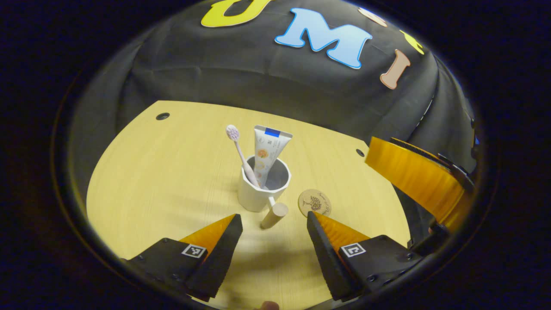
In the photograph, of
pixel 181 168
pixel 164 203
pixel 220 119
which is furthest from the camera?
pixel 220 119

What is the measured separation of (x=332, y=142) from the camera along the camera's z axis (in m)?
0.62

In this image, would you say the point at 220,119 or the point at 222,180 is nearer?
the point at 222,180

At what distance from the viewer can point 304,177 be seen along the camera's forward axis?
398 millimetres

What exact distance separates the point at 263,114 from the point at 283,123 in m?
0.12

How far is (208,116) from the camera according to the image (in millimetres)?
506

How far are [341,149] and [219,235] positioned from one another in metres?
0.64

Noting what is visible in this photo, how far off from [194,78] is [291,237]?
81.4 centimetres

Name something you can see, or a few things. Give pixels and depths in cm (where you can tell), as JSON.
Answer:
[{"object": "round cork coaster", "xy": [314, 202], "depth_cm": 33.6}, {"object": "toothpaste tube", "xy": [266, 153]}, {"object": "white cup", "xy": [263, 185]}, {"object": "wooden handle", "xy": [273, 215]}, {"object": "light wooden desktop", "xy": [171, 172], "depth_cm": 27.7}, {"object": "toothbrush", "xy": [239, 150]}]

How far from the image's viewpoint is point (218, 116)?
521mm

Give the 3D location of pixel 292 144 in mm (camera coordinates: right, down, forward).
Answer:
(65, -56, 508)

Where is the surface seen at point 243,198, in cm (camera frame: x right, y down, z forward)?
(-5.8, 8.7, 24.3)

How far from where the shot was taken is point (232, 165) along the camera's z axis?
1.172 ft

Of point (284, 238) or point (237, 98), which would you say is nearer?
point (284, 238)

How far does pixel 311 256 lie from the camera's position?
0.710ft

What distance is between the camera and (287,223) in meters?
0.27

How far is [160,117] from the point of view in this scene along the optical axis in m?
0.42

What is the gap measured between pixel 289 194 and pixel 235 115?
440 millimetres
